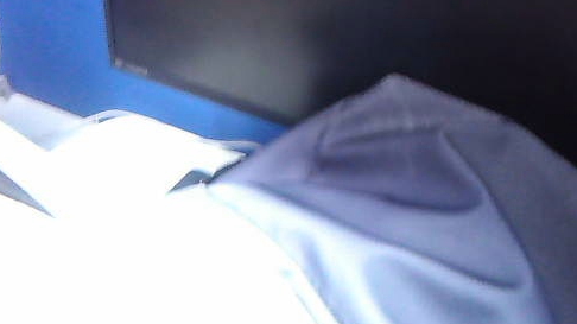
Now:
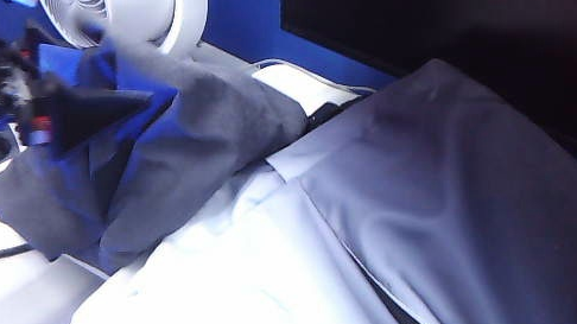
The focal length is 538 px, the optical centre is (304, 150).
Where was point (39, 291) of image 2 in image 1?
out of view
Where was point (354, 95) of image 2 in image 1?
[233, 154]
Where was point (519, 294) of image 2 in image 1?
out of view
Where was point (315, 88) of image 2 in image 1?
[173, 146]
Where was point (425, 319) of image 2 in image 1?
out of view
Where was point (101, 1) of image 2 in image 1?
out of view
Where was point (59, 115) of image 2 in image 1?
out of view
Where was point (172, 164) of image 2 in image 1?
out of view
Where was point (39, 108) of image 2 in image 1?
out of view
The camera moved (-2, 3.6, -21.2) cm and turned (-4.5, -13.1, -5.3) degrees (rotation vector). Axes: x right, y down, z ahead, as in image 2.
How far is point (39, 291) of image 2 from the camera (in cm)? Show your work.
In image 1: out of view, so can't triangulate
Depth by eye: about 58.3 cm
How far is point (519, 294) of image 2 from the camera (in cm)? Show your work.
In image 1: out of view, so can't triangulate
Depth by eye: about 38.9 cm
